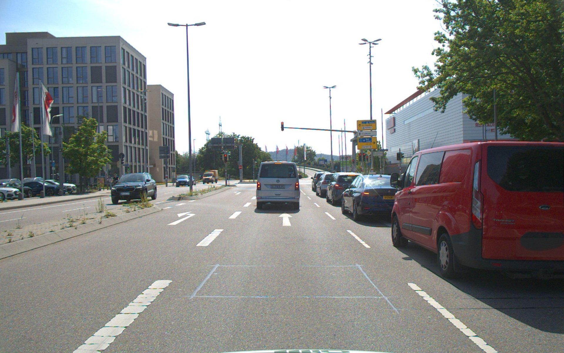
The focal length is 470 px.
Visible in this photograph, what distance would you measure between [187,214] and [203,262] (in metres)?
9.32

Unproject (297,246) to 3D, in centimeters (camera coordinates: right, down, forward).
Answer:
(22, 145, 984)

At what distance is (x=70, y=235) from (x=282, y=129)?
38030 mm

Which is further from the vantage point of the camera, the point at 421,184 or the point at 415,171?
the point at 415,171

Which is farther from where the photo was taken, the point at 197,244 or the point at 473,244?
the point at 197,244

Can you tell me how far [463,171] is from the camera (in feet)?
22.3

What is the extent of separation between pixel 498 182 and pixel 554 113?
24176 mm

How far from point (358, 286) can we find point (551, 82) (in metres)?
20.6

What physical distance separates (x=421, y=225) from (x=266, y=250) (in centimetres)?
310

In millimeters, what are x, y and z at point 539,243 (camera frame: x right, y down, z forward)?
(3456, 904, 6482)

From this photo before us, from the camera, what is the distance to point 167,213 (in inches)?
695

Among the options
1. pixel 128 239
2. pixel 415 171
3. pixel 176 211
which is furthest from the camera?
pixel 176 211

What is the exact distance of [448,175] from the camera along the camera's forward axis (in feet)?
24.0

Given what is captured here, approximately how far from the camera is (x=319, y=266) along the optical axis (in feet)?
25.6

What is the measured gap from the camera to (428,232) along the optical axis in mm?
8124

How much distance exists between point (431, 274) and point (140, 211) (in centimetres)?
1178

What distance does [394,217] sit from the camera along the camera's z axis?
1024 cm

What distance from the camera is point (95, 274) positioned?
700 cm

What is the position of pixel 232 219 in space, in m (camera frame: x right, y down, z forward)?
(-1.79, 1.43, 15.71)

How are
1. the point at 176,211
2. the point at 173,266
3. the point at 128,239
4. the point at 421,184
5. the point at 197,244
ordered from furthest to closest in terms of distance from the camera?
the point at 176,211
the point at 128,239
the point at 197,244
the point at 421,184
the point at 173,266

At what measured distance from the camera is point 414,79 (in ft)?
90.5

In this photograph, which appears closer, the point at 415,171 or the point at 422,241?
the point at 422,241

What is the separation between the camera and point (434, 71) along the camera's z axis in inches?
1053
